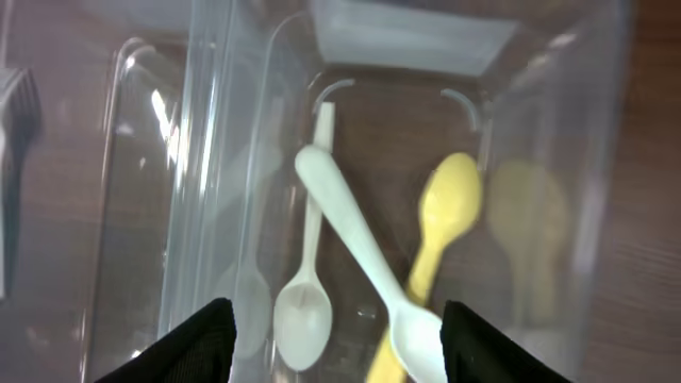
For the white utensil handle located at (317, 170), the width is 1.7 centimeters.
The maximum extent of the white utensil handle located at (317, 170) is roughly 10.6 centimeters.
